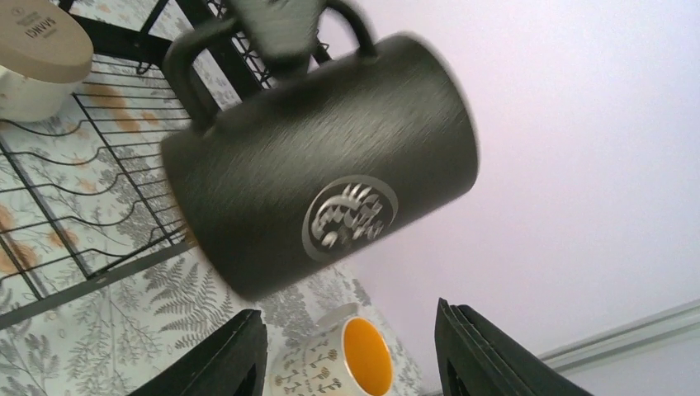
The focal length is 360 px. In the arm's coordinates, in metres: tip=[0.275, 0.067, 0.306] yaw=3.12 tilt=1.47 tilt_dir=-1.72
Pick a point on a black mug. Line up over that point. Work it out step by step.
Black mug: at (331, 160)
Where the gripper would land: below the image
Error right in the image ≈ -0.021 m
Error up in the image ≈ 0.059 m
Image right, in the arm's axes = (cos(yaw), sin(yaw)) = (cos(3.12), sin(3.12)) = (-1.000, 0.022)
Image up, in the arm's axes = (-sin(yaw), cos(yaw)) = (-0.022, -1.000)
Move = error right × image right + error up × image up = -0.021 × (-1.000, 0.022) + 0.059 × (-0.022, -1.000) = (0.020, -0.059) m
Goal = tip + move = (0.275, 0.067) + (0.020, -0.059) = (0.295, 0.008) m
Length of the move = √(0.020² + (-0.059)²) = 0.062 m
Lined up to begin with (within 0.02 m)? 0.062 ≥ 0.02, so no
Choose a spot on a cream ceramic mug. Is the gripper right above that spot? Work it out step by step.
Cream ceramic mug: at (336, 365)
Where the gripper would land: below the image
Error right in the image ≈ 0.184 m
Error up in the image ≈ 0.140 m
Image right, in the arm's axes = (cos(yaw), sin(yaw)) = (cos(3.12), sin(3.12)) = (-1.000, 0.022)
Image up, in the arm's axes = (-sin(yaw), cos(yaw)) = (-0.022, -1.000)
Move = error right × image right + error up × image up = 0.184 × (-1.000, 0.022) + 0.140 × (-0.022, -1.000) = (-0.187, -0.136) m
Goal = tip + move = (0.275, 0.067) + (-0.187, -0.136) = (0.088, -0.069) m
Length of the move = √((-0.187)² + (-0.136)²) = 0.231 m
Lined up (within 0.02 m)? 0.231 ≥ 0.02, so no
